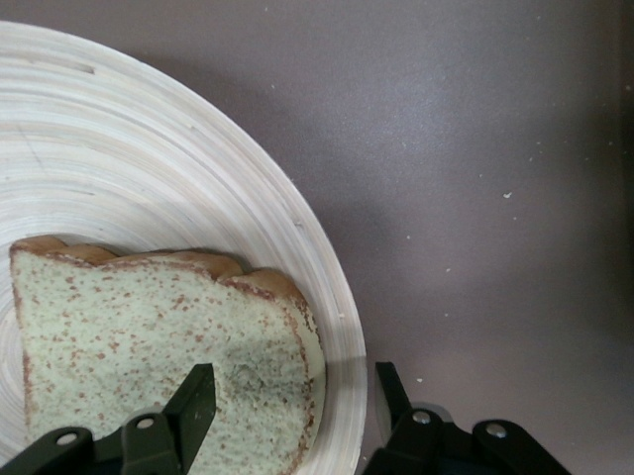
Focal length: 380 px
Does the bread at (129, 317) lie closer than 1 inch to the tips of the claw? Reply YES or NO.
NO
